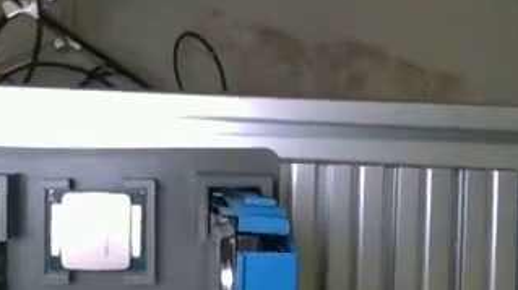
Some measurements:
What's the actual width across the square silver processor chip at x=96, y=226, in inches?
Looks like 1.9 in.
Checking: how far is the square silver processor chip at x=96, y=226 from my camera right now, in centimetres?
Around 34.6 cm.
